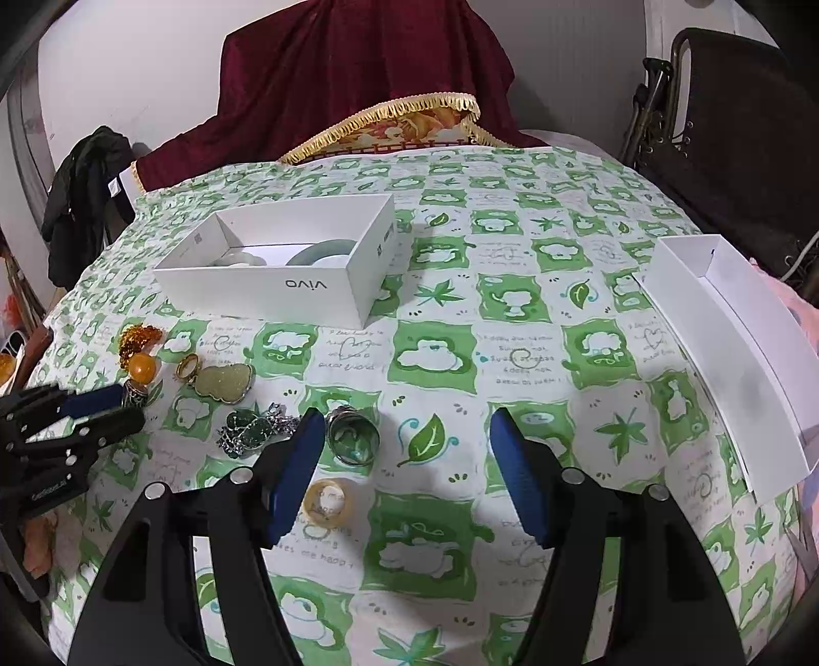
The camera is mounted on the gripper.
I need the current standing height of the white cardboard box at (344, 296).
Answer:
~1.7 in.
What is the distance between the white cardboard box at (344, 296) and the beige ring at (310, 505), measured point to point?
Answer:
~4.2 in.
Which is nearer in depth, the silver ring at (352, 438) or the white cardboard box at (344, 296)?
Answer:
The silver ring.
